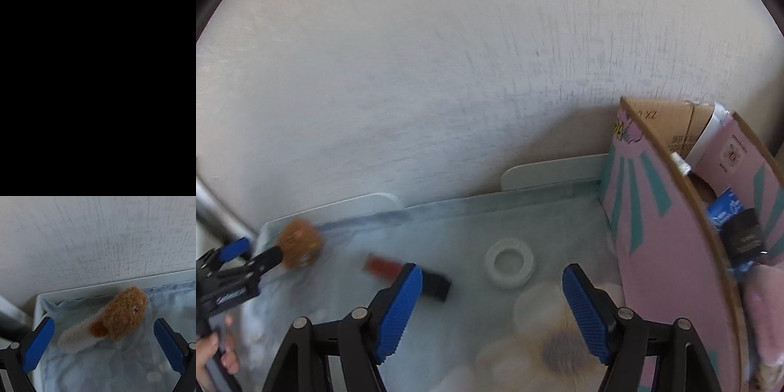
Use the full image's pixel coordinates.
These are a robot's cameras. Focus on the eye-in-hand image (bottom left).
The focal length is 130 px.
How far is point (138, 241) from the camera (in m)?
0.159
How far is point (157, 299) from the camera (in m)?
0.203
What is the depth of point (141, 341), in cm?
17.1
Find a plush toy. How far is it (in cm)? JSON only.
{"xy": [121, 314], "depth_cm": 17.2}
